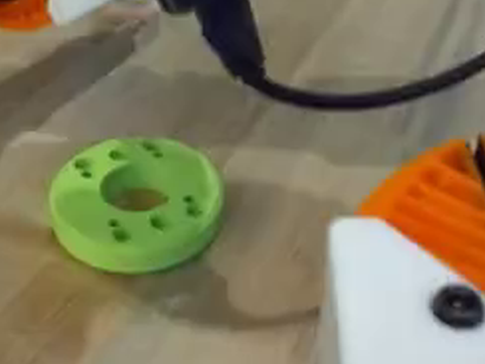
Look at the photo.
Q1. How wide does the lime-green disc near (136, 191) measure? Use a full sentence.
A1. The true width of the lime-green disc near (136, 191) is 8.4cm.

